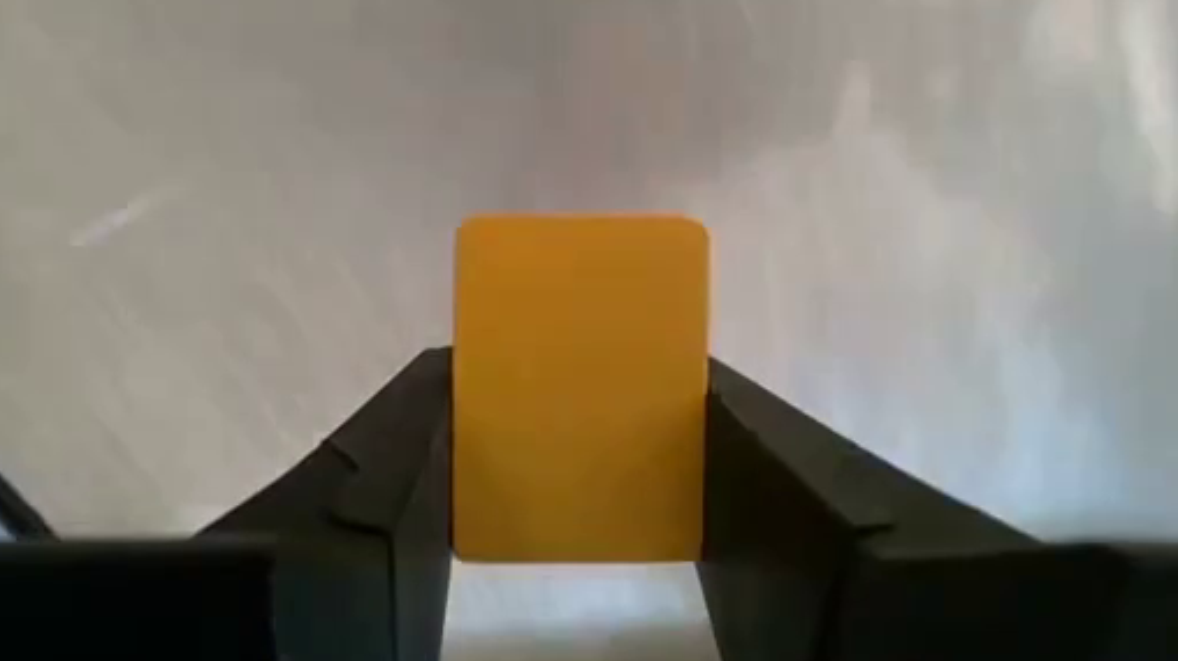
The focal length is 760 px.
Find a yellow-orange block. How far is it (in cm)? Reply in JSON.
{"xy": [583, 383], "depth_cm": 8.4}
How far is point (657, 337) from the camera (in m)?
0.084
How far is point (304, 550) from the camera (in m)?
0.039
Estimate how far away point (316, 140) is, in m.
0.158
